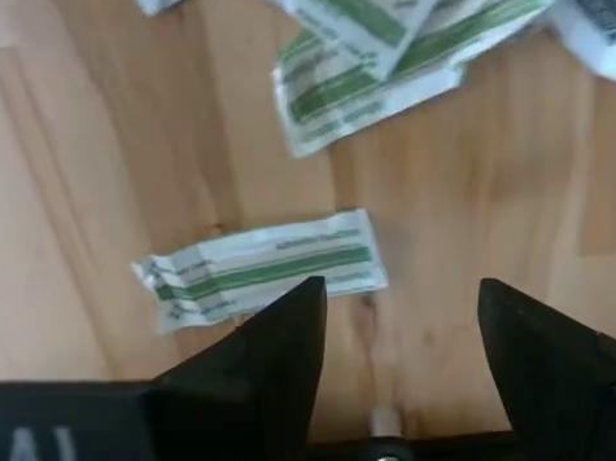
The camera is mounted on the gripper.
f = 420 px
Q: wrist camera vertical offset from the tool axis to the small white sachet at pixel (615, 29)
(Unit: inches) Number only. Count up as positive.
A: 2.8
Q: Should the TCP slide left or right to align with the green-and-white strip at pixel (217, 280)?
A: left
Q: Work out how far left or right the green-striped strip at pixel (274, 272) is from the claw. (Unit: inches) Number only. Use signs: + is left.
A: 1.8
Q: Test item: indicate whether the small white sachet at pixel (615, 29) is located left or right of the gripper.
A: right
